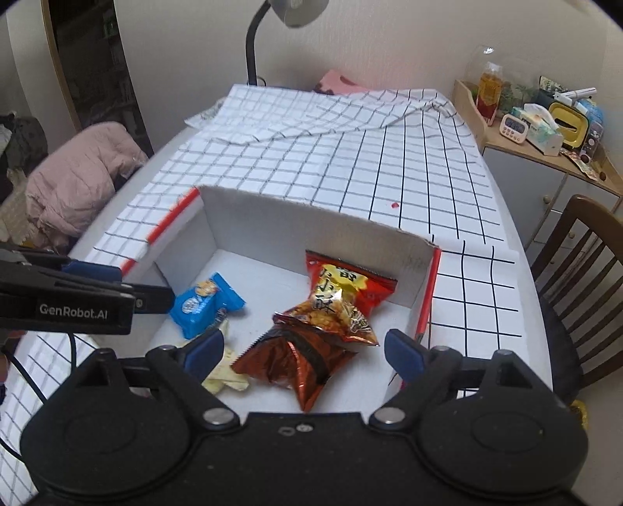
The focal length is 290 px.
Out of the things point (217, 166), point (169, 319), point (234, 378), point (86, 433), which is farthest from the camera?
point (217, 166)

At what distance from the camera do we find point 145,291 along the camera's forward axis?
6.22 inches

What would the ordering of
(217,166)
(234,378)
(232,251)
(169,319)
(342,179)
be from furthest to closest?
(217,166), (342,179), (232,251), (169,319), (234,378)

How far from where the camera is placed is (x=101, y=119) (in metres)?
2.351

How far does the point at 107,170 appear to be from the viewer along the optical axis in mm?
849

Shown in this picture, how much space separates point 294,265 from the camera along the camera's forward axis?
36.1 cm

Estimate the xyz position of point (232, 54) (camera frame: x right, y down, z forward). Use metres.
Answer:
(-0.257, -0.742, 0.803)

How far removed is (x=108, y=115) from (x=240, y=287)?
3.450 metres

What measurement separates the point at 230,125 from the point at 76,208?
606 mm

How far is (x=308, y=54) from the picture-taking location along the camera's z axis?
0.780 meters

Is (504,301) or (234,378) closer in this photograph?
(234,378)

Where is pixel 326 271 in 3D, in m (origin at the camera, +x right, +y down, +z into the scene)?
(0.022, 0.007, 0.295)

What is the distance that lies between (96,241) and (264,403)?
0.429 m

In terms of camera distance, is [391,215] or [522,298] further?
[391,215]

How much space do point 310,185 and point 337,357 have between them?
322 mm

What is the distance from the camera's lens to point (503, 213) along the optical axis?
0.435m

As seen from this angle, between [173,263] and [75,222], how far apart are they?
2.612 ft

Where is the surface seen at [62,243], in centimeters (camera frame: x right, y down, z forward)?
(-94.9, -8.1, 83.4)

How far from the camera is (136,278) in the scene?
26.9cm

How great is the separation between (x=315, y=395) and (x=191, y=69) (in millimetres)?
1151

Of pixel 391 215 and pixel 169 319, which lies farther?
pixel 391 215

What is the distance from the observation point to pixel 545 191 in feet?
1.955

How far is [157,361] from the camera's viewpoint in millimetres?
79
